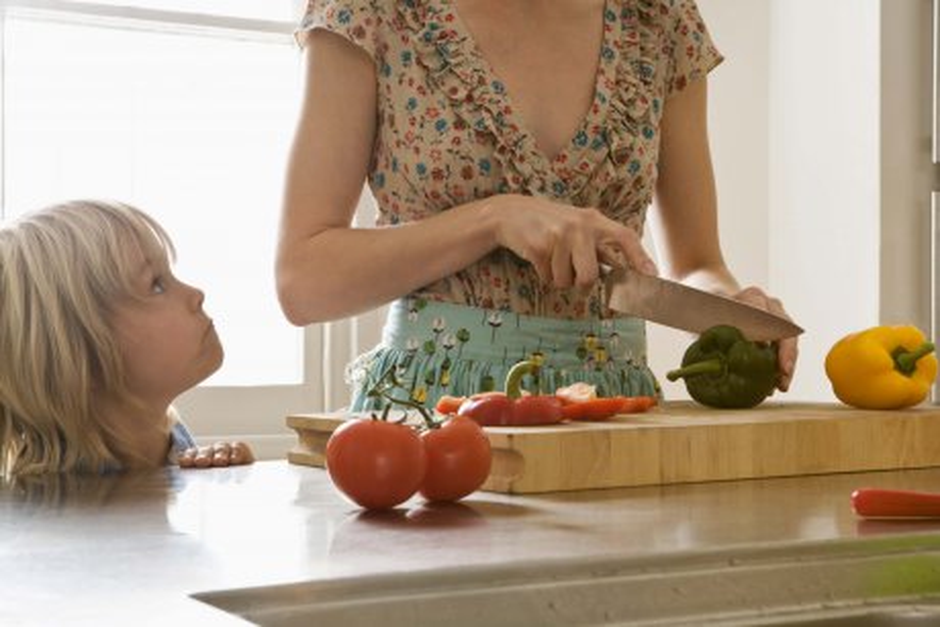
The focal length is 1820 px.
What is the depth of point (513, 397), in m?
1.460
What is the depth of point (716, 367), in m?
1.843
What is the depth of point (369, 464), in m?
1.246
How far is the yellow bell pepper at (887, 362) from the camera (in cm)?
182.4
